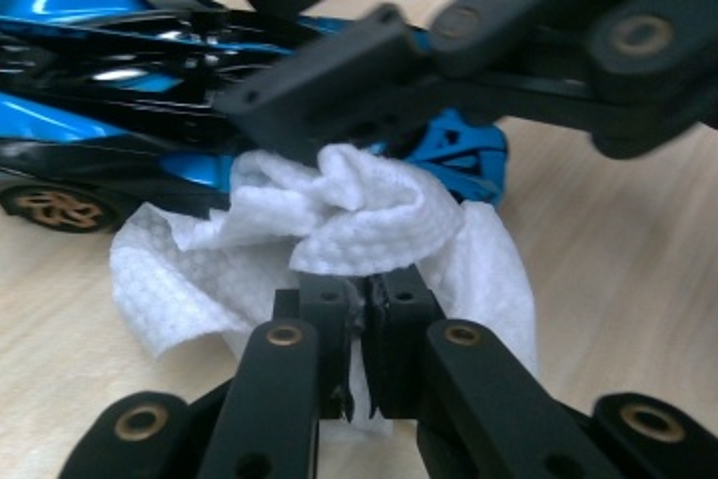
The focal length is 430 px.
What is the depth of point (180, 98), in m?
0.096
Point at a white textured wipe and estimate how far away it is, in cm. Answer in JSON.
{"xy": [361, 216], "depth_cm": 7.7}
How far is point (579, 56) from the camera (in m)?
0.059
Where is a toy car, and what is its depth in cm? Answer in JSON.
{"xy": [70, 118], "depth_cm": 9.1}
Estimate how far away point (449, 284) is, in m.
0.091
